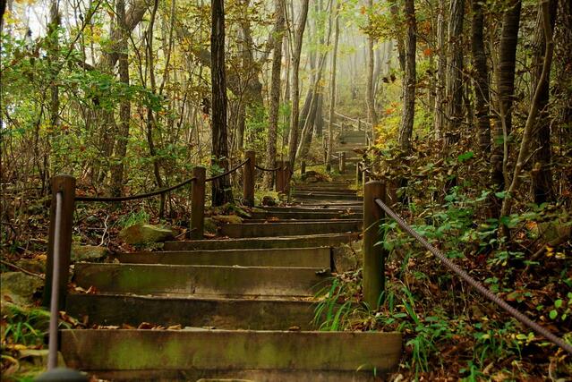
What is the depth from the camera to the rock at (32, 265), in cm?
416.4
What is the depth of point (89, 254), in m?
5.06
